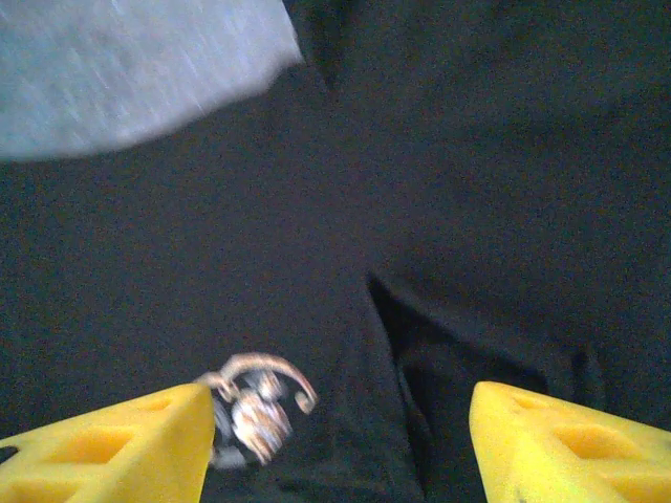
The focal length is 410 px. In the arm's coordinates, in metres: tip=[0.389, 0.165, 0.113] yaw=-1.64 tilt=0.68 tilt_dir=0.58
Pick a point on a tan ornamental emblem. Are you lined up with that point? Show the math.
Tan ornamental emblem: at (255, 406)
Spot straight below the gripper: (435, 343)
Gap right in the picture: about -0.096 m
Gap up in the picture: about -0.039 m
Picture right, in the arm's axes = (cos(yaw), sin(yaw)) = (cos(-1.64), sin(-1.64)) = (-0.069, -0.998)
Picture up, in the arm's axes = (-sin(yaw), cos(yaw)) = (0.998, -0.069)
Move = gap right * picture right + gap up * picture up = -0.096 * (-0.069, -0.998) + (-0.039) * (0.998, -0.069) = (-0.032, 0.098) m
Goal = tip + move = (0.389, 0.165) + (-0.032, 0.098) = (0.357, 0.263) m
Length of the move = sqrt((-0.032)^2 + 0.098^2) = 0.103 m
Lined up (within 0.02 m)? 0.103 >= 0.02, so no
